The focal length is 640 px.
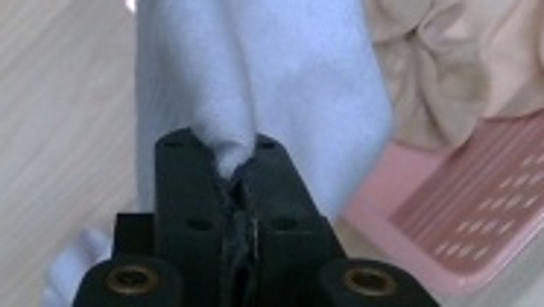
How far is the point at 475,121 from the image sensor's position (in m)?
0.347

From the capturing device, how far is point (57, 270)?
337 millimetres

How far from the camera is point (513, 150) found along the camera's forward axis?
0.354m

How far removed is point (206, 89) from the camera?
0.119m

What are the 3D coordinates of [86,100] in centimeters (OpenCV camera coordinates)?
(-10.8, -3.1, 35.6)

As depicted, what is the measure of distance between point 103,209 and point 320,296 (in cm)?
29.0

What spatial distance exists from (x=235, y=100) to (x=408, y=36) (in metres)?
0.247

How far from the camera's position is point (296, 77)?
159mm

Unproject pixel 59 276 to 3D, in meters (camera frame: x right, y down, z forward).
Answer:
(-0.117, 0.068, 0.337)

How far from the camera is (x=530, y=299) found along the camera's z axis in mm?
349

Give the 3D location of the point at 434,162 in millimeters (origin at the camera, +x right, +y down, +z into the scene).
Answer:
(83, 4, 353)

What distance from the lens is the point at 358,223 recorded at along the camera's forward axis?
0.267 meters

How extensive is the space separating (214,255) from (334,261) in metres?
0.015

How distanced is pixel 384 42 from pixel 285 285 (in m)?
0.279

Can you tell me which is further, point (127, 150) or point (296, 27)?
point (127, 150)

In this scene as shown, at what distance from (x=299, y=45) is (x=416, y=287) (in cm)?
9.5

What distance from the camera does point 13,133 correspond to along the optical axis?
0.352m

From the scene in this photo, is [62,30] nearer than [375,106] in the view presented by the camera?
No

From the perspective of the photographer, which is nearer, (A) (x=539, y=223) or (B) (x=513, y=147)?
(A) (x=539, y=223)

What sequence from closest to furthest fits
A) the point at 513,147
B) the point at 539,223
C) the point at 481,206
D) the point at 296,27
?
the point at 296,27
the point at 539,223
the point at 481,206
the point at 513,147

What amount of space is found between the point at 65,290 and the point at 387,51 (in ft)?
0.707

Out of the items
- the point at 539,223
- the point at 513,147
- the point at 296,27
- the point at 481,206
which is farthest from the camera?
the point at 513,147

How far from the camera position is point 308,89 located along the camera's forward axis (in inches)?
6.33
